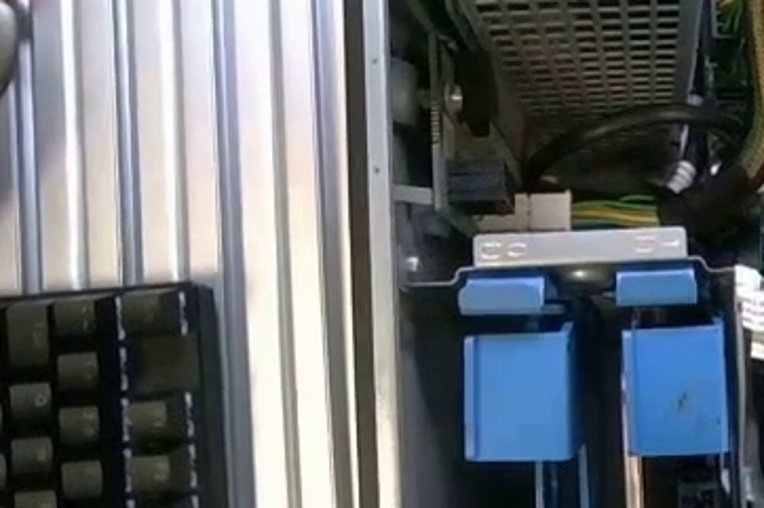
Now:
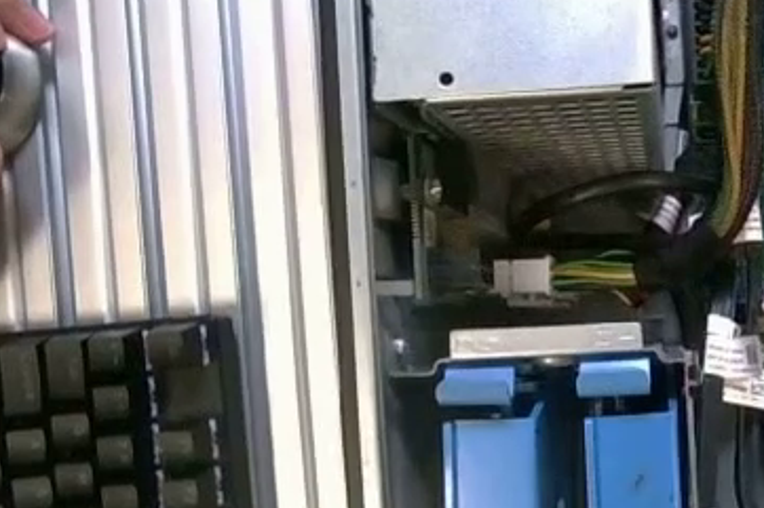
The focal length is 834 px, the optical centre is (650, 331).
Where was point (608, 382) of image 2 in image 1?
[650, 290]
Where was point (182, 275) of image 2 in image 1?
[160, 243]
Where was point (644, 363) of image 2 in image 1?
[689, 272]
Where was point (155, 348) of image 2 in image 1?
[129, 312]
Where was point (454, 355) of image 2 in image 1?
[478, 263]
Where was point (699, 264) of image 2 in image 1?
[726, 210]
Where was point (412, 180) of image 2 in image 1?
[433, 82]
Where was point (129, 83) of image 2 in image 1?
[112, 42]
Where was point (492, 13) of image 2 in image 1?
out of view
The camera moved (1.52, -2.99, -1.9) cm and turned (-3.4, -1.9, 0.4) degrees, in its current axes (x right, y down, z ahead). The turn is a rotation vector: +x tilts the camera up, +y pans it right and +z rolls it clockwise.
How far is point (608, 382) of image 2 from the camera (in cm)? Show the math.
Same point in image 1: (650, 290)
Lens distortion: small
With the camera's turn undone = (650, 290) rotated by (3.4, 1.9, -0.4) degrees = (677, 240)
Parallax in y = 240 - 382 = -142 px
Pixels from centre = 240 - 331 = -91 px
Depth = (focal length · move down - pixels from centre · move ahead) / parallax = (834 · (-2.99) - (-91) · (-1.9)) / (-142) = (-2493.66 - 172.9) / (-142) = -2666.56 / (-142) = 18.8 cm
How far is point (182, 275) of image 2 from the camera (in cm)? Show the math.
Same point in image 1: (160, 243)
Lens distortion: small
With the camera's turn undone = (160, 243) rotated by (3.4, 1.9, -0.4) degrees = (192, 198)
Parallax in y = 198 - 275 = -77 px
Pixels from centre = 198 - 331 = -133 px
Depth = (focal length · move down - pixels from centre · move ahead) / parallax = (834 · (-2.99) - (-133) · (-1.9)) / (-77) = (-2493.66 - 252.7) / (-77) = -2746.36 / (-77) = 35.7 cm
